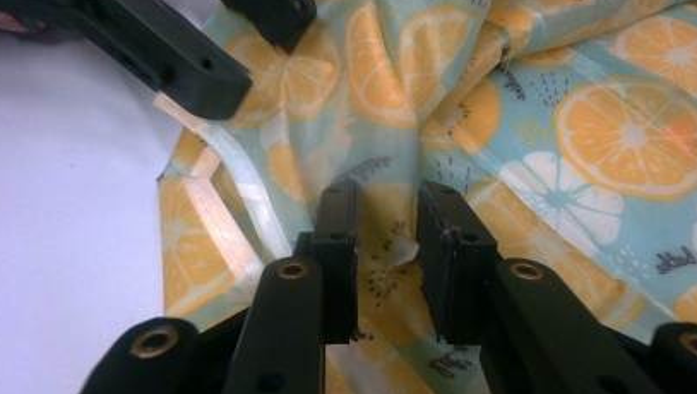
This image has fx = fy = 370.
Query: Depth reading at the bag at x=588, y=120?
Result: 137 mm.
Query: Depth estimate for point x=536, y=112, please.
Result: 140 mm.
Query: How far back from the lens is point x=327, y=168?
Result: 99 mm.
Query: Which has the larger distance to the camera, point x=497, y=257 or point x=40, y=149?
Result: Point x=40, y=149.
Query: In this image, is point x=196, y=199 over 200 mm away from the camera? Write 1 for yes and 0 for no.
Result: 0
